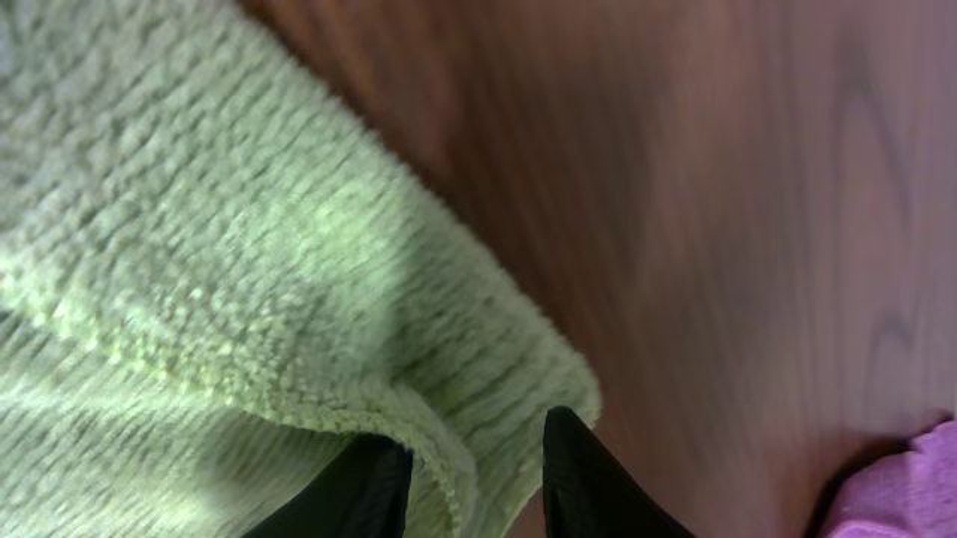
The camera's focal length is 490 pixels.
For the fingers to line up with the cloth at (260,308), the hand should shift 1.5 inches to the left.
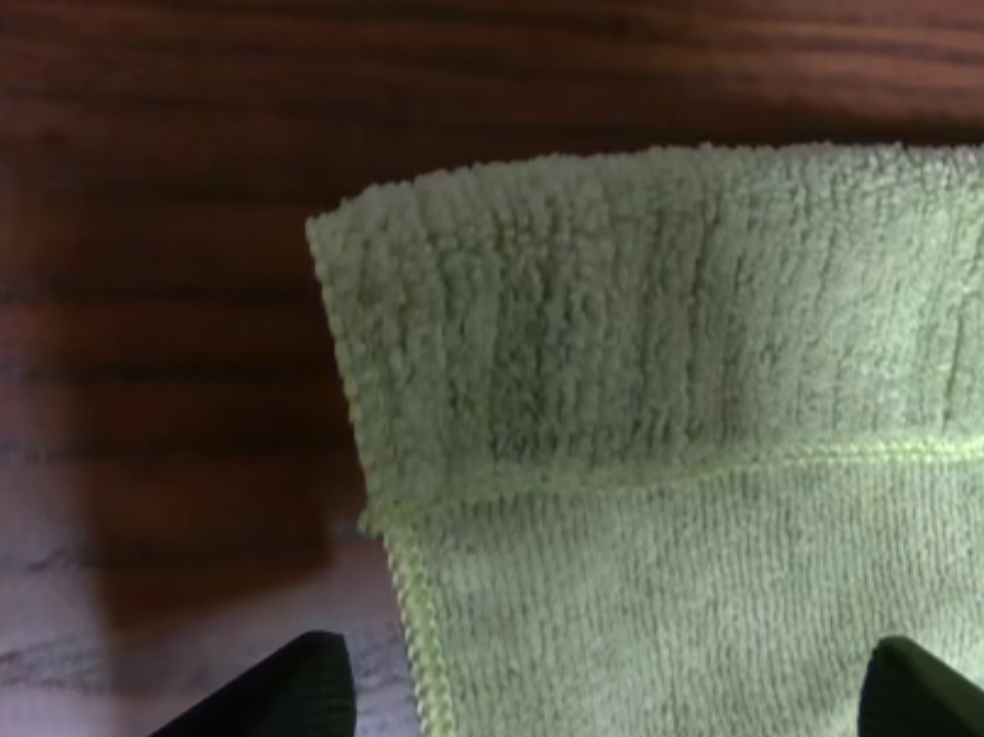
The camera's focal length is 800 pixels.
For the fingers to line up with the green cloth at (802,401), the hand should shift 1.3 inches to the right.
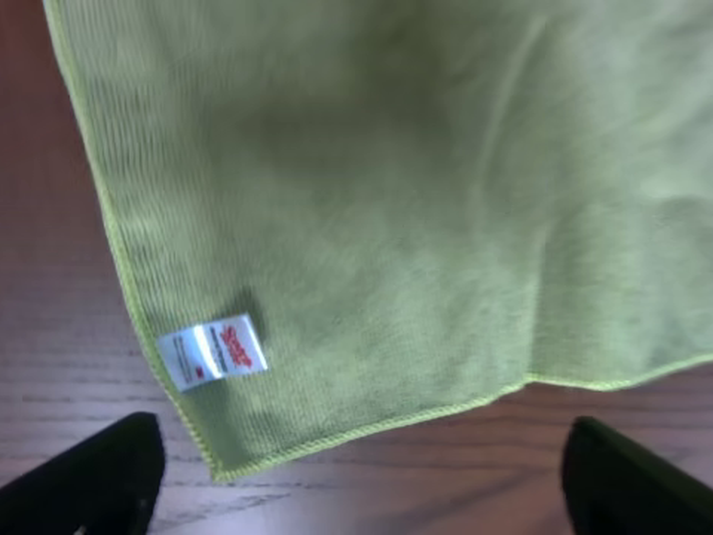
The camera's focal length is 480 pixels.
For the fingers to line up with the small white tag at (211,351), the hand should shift 2.1 inches to the left.
